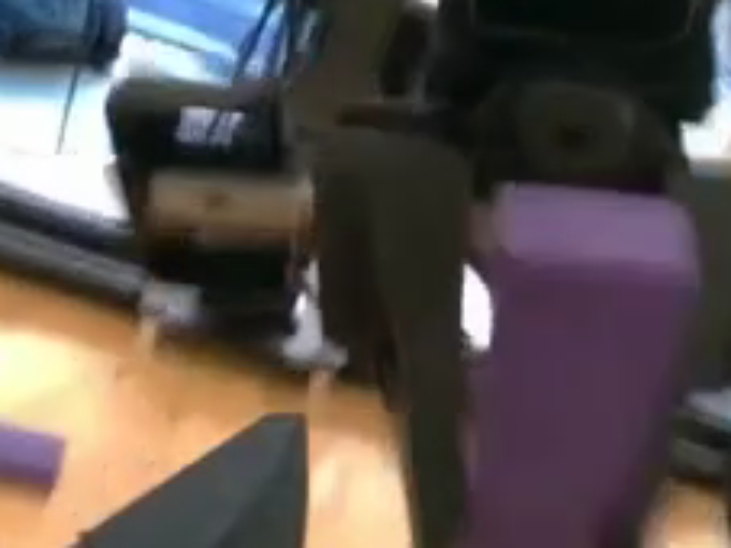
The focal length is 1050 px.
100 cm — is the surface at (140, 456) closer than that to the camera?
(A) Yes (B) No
(A) Yes
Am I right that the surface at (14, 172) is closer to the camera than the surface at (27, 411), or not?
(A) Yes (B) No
(B) No
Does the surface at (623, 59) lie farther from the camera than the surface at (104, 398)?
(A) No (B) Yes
(A) No
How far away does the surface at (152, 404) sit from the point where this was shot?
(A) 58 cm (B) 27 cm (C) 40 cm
(A) 58 cm
